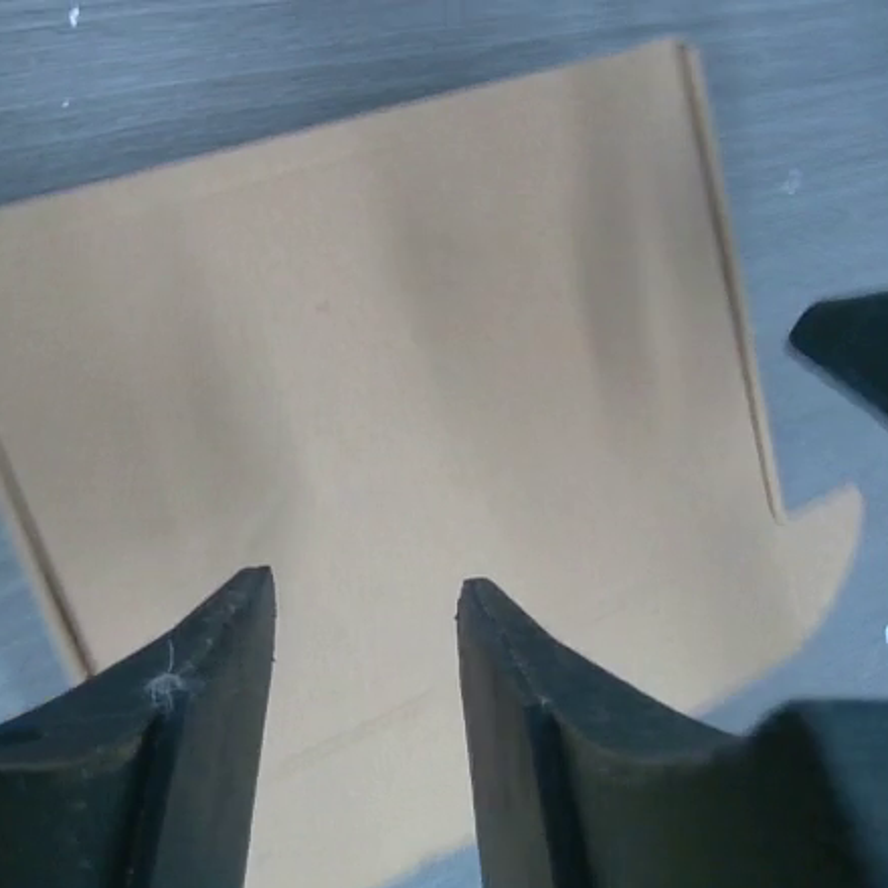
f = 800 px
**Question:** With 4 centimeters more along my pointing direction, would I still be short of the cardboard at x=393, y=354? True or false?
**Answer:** True.

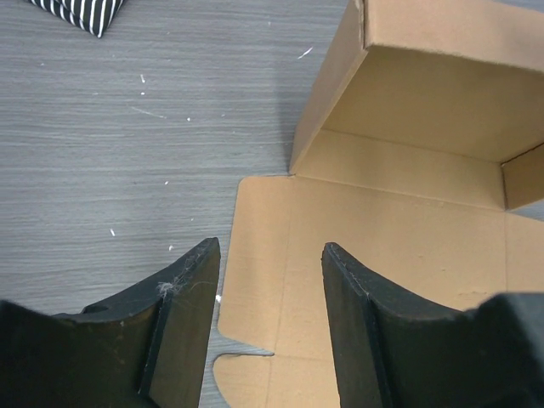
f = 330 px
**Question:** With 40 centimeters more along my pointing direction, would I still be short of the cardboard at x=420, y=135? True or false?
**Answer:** False.

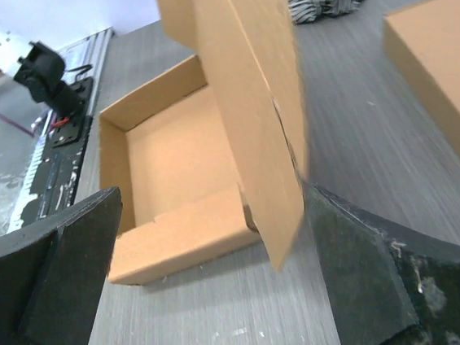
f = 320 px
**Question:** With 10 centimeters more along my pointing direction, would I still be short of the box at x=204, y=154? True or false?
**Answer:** True.

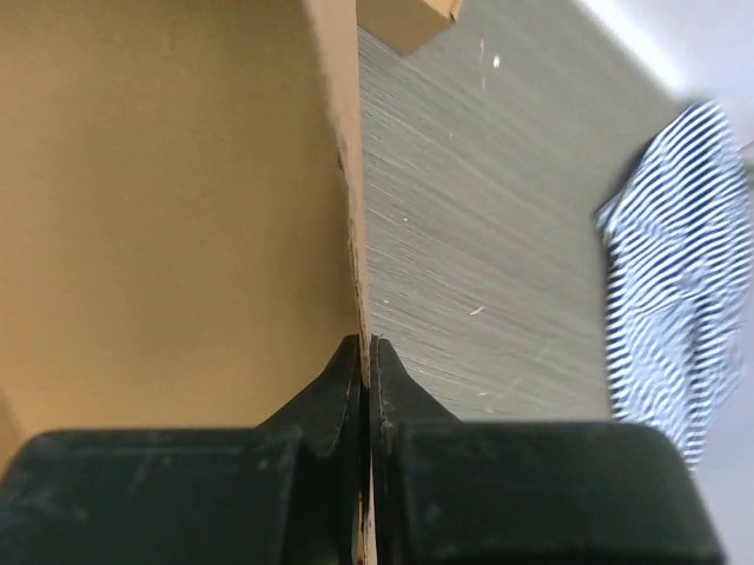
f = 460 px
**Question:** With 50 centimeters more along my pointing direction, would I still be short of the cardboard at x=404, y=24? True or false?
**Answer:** False.

